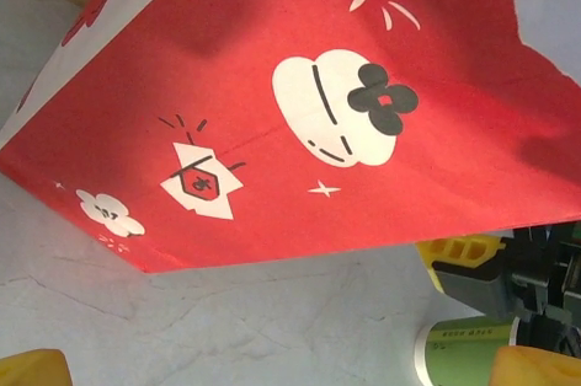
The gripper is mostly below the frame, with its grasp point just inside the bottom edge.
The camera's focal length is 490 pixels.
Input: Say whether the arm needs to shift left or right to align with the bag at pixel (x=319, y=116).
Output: Right.
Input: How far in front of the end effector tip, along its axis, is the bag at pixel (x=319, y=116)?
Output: 2.2 in.
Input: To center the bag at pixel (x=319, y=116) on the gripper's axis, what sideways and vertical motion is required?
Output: Right: 0.4 in; up: 1.3 in.
